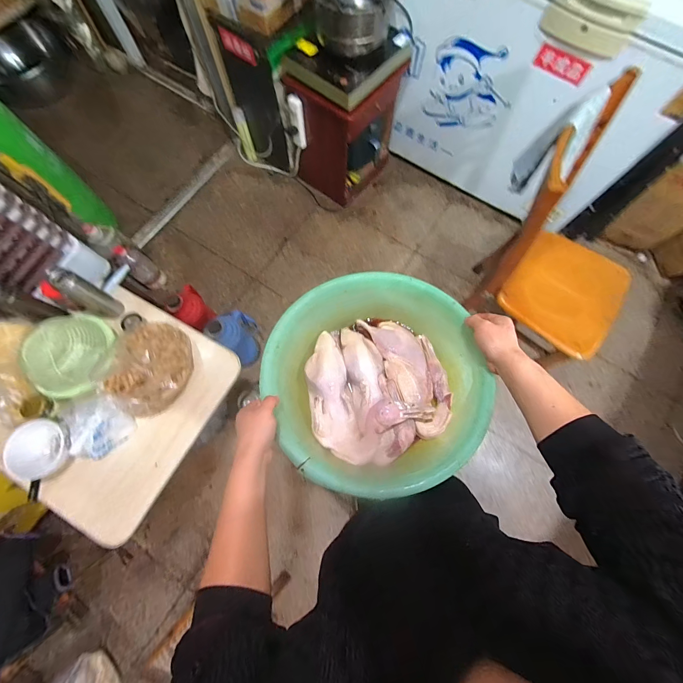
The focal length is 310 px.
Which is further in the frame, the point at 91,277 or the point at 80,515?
the point at 91,277

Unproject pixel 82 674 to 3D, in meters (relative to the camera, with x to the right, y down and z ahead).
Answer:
(-0.915, 1.175, 1.081)

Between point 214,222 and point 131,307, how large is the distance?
35.23 inches

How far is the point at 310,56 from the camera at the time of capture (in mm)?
1139

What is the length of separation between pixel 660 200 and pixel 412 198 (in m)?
1.108

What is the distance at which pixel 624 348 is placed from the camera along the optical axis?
151.6cm

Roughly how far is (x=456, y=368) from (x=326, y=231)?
1.286 meters

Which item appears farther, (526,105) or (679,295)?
(679,295)

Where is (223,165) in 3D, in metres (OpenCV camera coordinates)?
(-0.692, -1.032, 1.799)

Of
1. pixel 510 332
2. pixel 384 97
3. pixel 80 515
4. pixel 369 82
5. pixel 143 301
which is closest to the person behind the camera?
pixel 510 332

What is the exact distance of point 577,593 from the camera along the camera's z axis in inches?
9.01

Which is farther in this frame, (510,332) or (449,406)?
(449,406)

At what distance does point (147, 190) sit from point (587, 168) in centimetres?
229.6

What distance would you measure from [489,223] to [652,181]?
65.0cm

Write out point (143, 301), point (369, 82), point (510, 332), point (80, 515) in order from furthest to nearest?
point (369, 82) > point (143, 301) > point (80, 515) > point (510, 332)

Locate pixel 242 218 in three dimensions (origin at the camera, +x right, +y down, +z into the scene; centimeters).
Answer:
(-56.0, -69.6, 172.9)

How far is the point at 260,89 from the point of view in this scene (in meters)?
1.357

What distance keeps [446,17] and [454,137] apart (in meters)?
0.457

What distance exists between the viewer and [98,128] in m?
1.971

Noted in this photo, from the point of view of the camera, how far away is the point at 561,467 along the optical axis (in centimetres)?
40.3

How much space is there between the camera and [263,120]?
59.43 inches

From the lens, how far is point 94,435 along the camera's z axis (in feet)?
2.813

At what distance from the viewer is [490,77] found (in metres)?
1.218
